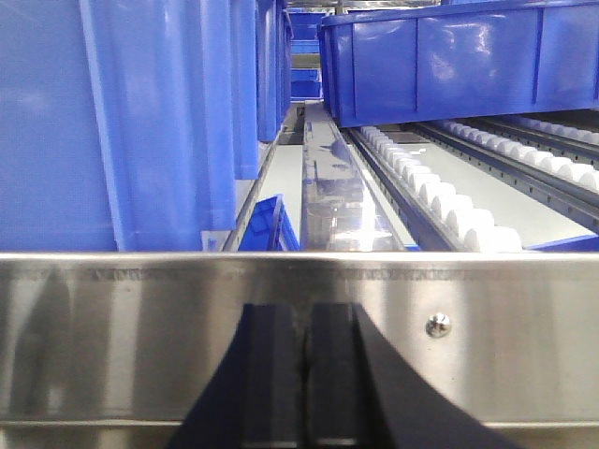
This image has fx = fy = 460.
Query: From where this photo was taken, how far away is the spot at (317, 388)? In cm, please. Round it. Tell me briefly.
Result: Looking through the camera, the spot at (317, 388) is about 8 centimeters away.
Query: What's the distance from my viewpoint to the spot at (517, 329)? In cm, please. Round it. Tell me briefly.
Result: The range from the camera to the spot at (517, 329) is 17 centimeters.
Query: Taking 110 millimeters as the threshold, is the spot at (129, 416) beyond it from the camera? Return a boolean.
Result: true
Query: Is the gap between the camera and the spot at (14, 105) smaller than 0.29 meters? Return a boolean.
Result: true
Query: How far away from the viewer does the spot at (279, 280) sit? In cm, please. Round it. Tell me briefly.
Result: The distance between the lens and the spot at (279, 280) is 17 centimeters.
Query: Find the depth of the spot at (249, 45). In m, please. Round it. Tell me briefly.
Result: From the viewpoint of this photo, the spot at (249, 45) is 0.31 meters away.
